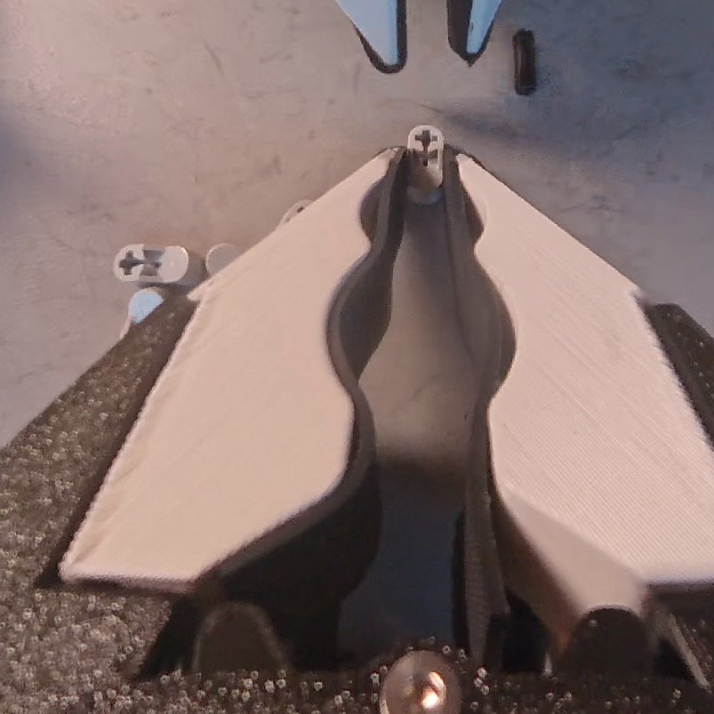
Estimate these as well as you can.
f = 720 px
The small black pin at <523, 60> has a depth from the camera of 5.8 in.
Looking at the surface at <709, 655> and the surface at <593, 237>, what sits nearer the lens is the surface at <709, 655>.
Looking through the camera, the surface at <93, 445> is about 3.2 in away.
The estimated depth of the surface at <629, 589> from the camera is 2.6 in.
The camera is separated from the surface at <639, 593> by 2.6 in.
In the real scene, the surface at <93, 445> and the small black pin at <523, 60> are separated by 4.7 in, point to point.
